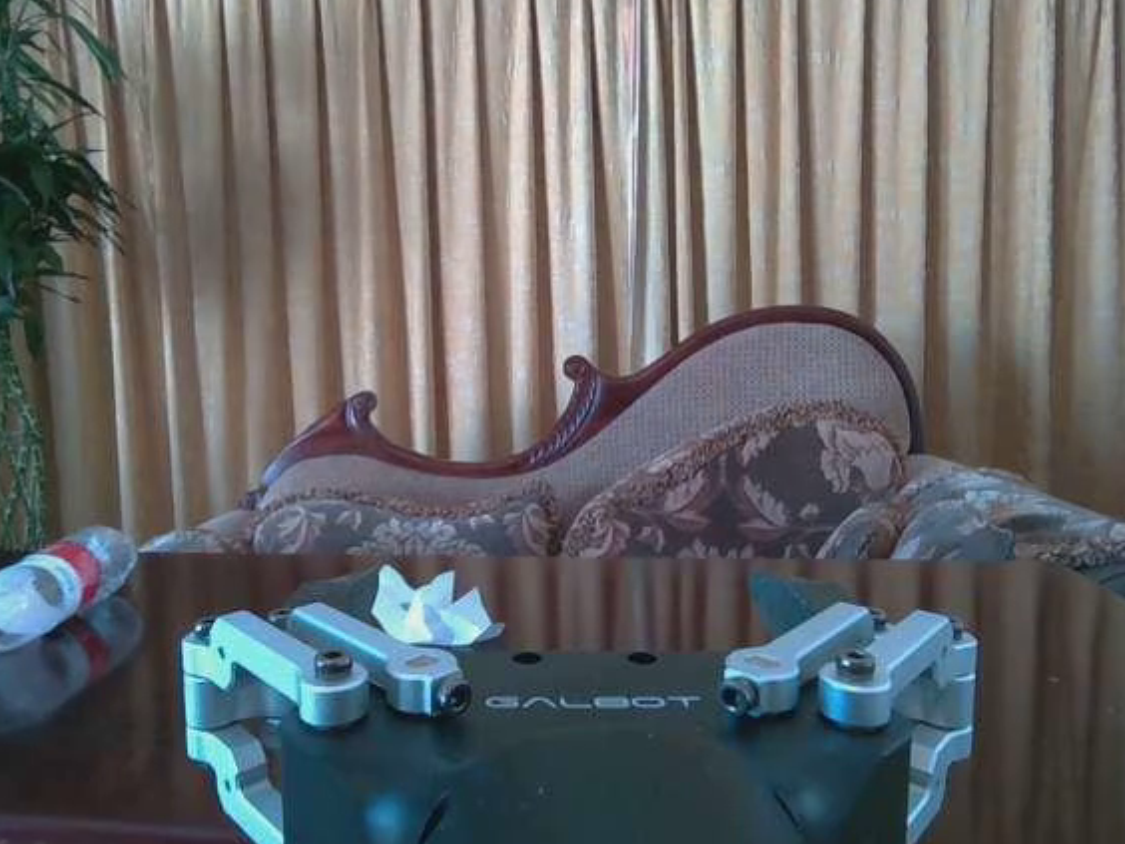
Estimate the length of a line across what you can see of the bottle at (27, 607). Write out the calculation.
True size: about 5.7 cm
Opposite edges: (8, 568), (41, 634)
Size in pixels = sqrt((41 - 8)^2 + (634 - 568)^2) = 74 px
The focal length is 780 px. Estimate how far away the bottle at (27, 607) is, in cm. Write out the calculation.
Depth = focal length * true size / size in pixels = 780 * 5.7 / 74 = 60.1 cm
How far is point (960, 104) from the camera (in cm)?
228.9
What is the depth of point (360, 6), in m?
2.469
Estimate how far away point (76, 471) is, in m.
2.722
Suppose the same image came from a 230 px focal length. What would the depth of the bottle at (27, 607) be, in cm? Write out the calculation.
Depth = focal length * true size / size in pixels = 230 * 5.7 / 74 = 17.7 cm
